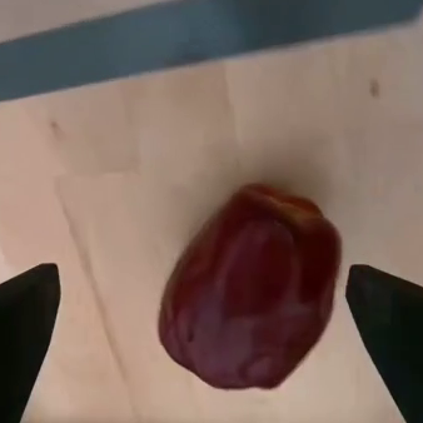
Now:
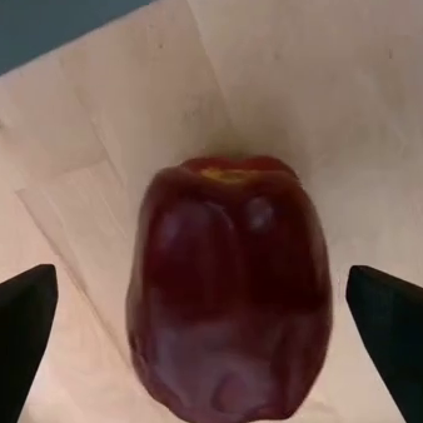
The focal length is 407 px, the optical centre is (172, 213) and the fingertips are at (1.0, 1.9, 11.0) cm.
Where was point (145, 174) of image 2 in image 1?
[166, 185]
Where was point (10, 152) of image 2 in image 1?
[59, 148]
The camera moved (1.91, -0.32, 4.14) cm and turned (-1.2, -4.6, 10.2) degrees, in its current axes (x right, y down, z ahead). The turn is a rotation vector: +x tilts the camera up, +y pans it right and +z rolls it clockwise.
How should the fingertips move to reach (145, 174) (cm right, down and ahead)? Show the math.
In image 1: (166, 185)
Lens distortion: small
Without the rotation = (166, 185) rotated by (1.2, 4.6, -10.2) degrees = (193, 175)
Disparity in x = 193 − 145 = 48 px
Pixels from centre = 193 − 172 = 21 px
Depth = (focal length × move right − pixels from centre × move ahead) / disparity = (407 × 1.91 − 21 × 4.14) / 48 = (777.37 − 86.94) / 48 = 690.43 / 48 = 14.4 cm
Right of the camera = (x − centre x) × depth / focal length = (145 − 172) × 14.4 / 407 = -1.0 cm
Down from the camera = (y − centre y) × depth / focal length = (174 − 213) × 14.4 / 407 = -1.4 cm
From the fingertips = (right, down, depth) − fingertips = (-1.0, -1.4, 14.4) − (1.0, 1.9, 11.0) = (-2.0, -3.3, 3.4) cm
Would the fingertips close on that exact spot? no
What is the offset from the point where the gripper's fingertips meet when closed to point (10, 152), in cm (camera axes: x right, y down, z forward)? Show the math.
In image 1: (59, 148)
Lens distortion: small
Without the rotation = (59, 148) rotated by (1.2, 4.6, -10.2) degrees = (83, 158)
Disparity in x = 83 − 10 = 73 px
Pixels from centre = 83 − 172 = -89 px
Depth = (focal length × move right − pixels from centre × move ahead) / disparity = (407 × 1.91 − (-89) × 4.14) / 73 = (777.37 − (-368.46)) / 73 = 1145.83 / 73 = 15.7 cm
Right of the camera = (x − centre x) × depth / focal length = (10 − 172) × 15.7 / 407 = -6.2 cm
Down from the camera = (y − centre y) × depth / focal length = (152 − 213) × 15.7 / 407 = -2.4 cm
From the fingertips = (right, down, depth) − fingertips = (-6.2, -2.4, 15.7) − (1.0, 1.9, 11.0) = (-7.2, -4.3, 4.7) cm
Would the fingertips close on that exact spot? no
